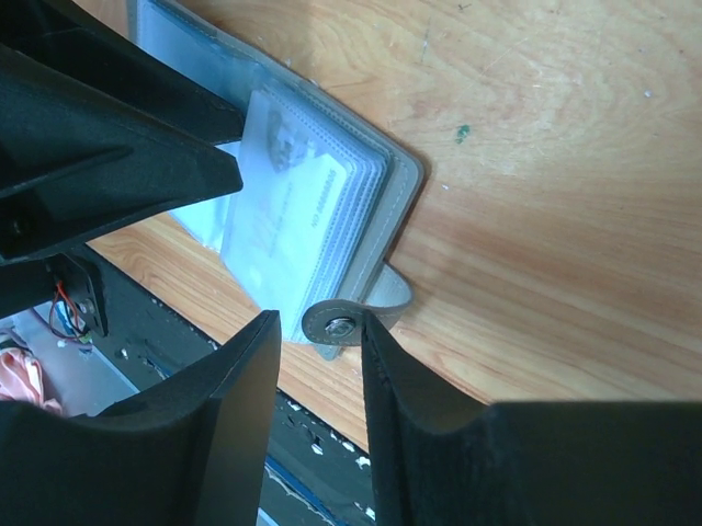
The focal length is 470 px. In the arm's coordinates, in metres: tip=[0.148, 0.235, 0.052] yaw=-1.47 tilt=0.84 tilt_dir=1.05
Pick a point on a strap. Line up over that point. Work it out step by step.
Strap: pixel (331, 320)
Where the gripper would land: (316, 322)
Gap right in the image ≈ 0.003 m
Gap up in the image ≈ 0.001 m
Image right, in the arm's axes = (cos(yaw), sin(yaw)) = (cos(-1.47), sin(-1.47)) = (0.101, -0.995)
Image up, in the arm's axes = (-sin(yaw), cos(yaw)) = (0.995, 0.101)
Move = gap right × image right + gap up × image up = 0.003 × (0.101, -0.995) + 0.001 × (0.995, 0.101) = (0.001, -0.003) m
New position = tip + move = (0.148, 0.235) + (0.001, -0.003) = (0.149, 0.232) m
Length of the move = √(0.001² + (-0.003)²) = 0.003 m
Lined up before moving (within 0.02 m)? 0.003 < 0.02, so yes
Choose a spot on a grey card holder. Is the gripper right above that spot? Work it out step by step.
Grey card holder: pixel (225, 65)
Where the gripper would land: (316, 322)
Gap right in the image ≈ -0.072 m
Gap up in the image ≈ 0.074 m
Image right, in the arm's axes = (cos(yaw), sin(yaw)) = (cos(-1.47), sin(-1.47)) = (0.101, -0.995)
Image up, in the arm's axes = (-sin(yaw), cos(yaw)) = (0.995, 0.101)
Move = gap right × image right + gap up × image up = -0.072 × (0.101, -0.995) + 0.074 × (0.995, 0.101) = (0.066, 0.079) m
New position = tip + move = (0.148, 0.235) + (0.066, 0.079) = (0.214, 0.314) m
Length of the move = √(0.066² + 0.079²) = 0.103 m
Lined up (within 0.02 m)? 0.103 ≥ 0.02, so no
